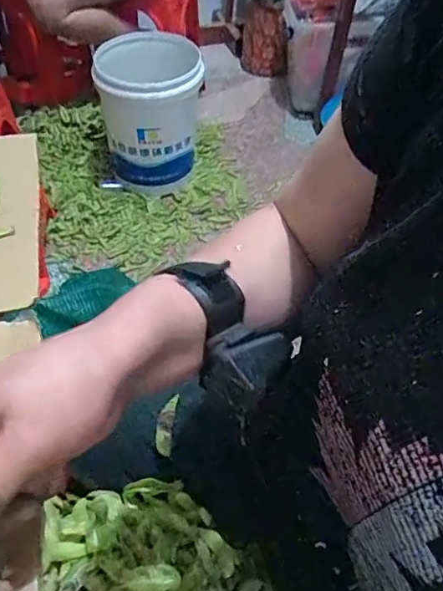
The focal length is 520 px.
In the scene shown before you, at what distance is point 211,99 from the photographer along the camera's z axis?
195.1 cm

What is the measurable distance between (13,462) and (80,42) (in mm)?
1724

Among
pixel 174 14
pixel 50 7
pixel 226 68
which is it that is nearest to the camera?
pixel 50 7

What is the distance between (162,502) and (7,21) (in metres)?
1.49

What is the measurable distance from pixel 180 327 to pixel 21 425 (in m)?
0.11

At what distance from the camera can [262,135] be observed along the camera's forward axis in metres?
1.87

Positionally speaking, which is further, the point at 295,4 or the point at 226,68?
the point at 226,68

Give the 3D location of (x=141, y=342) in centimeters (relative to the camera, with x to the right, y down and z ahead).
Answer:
(-4.0, 2.4, 25.7)

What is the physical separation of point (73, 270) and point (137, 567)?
42.37 inches

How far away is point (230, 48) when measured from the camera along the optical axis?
2248mm

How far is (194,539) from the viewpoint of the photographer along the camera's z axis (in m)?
0.44

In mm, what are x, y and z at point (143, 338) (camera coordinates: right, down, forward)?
(-40, 22, 258)

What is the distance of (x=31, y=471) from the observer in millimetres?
208

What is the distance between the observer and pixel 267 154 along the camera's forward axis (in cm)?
179.4

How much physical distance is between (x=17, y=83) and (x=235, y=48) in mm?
938

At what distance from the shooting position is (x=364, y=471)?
10.16 inches

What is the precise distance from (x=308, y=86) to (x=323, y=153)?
1.72 m

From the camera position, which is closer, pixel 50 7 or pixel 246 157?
pixel 50 7

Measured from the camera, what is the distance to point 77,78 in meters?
1.83

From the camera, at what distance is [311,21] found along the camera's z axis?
1.83 m

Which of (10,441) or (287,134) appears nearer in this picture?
(10,441)

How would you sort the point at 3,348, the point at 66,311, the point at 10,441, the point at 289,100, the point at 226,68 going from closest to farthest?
the point at 10,441 → the point at 3,348 → the point at 66,311 → the point at 289,100 → the point at 226,68

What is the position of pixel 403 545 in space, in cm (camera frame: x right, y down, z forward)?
(8.2, 11.4, 23.6)
